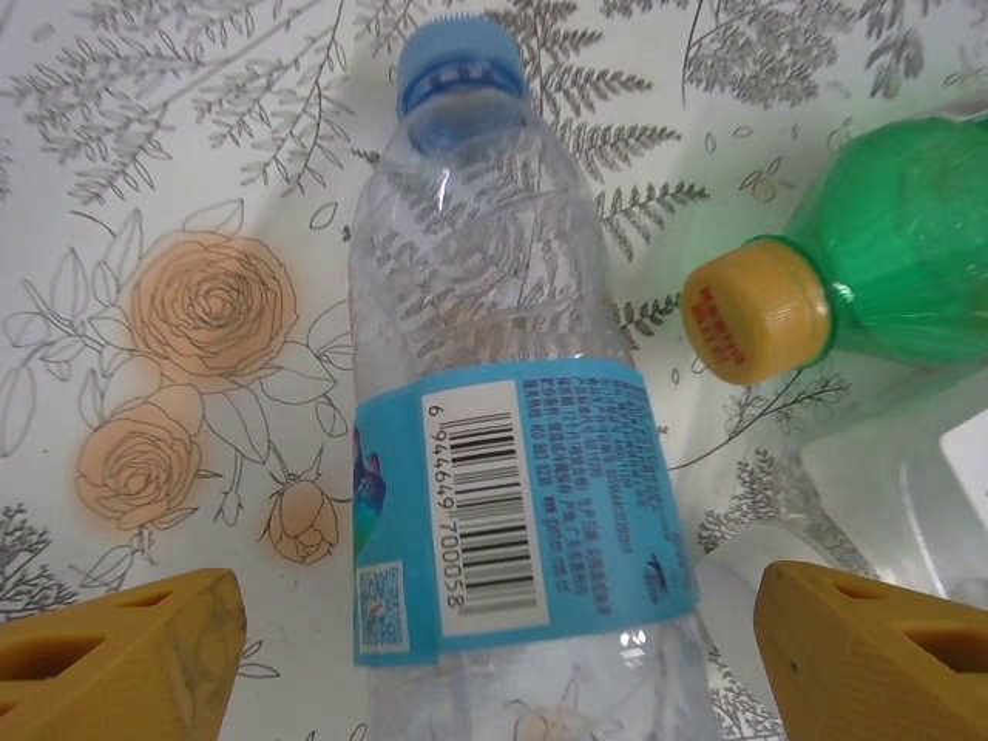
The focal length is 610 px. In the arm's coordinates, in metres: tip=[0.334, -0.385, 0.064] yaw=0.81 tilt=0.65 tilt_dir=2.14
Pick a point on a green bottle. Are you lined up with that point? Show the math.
Green bottle: pixel (910, 247)
Spot straight below the gripper: (499, 597)
Error right in the picture ≈ 0.091 m
Error up in the picture ≈ 0.065 m
Picture right, in the arm's axes = (cos(yaw), sin(yaw)) = (cos(0.81), sin(0.81)) = (0.689, 0.724)
Picture up, in the arm's axes = (-sin(yaw), cos(yaw)) = (-0.724, 0.689)
Move = error right × picture right + error up × picture up = 0.091 × (0.689, 0.724) + 0.065 × (-0.724, 0.689) = (0.016, 0.111) m
New position = tip + move = (0.334, -0.385) + (0.016, 0.111) = (0.350, -0.274) m
Length of the move = √(0.016² + 0.111²) = 0.112 m
Lined up (within 0.02 m)? 0.112 ≥ 0.02, so no
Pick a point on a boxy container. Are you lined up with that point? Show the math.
Boxy container: pixel (910, 480)
Spot straight below the gripper: (499, 597)
Error right in the picture ≈ 0.098 m
Error up in the picture ≈ 0.016 m
Picture right, in the arm's axes = (cos(yaw), sin(yaw)) = (cos(0.81), sin(0.81)) = (0.689, 0.724)
Picture up, in the arm's axes = (-sin(yaw), cos(yaw)) = (-0.724, 0.689)
Move = error right × picture right + error up × picture up = 0.098 × (0.689, 0.724) + 0.016 × (-0.724, 0.689) = (0.056, 0.082) m
New position = tip + move = (0.334, -0.385) + (0.056, 0.082) = (0.390, -0.303) m
Length of the move = √(0.056² + 0.082²) = 0.099 m
Lined up (within 0.02 m)? 0.099 ≥ 0.02, so no
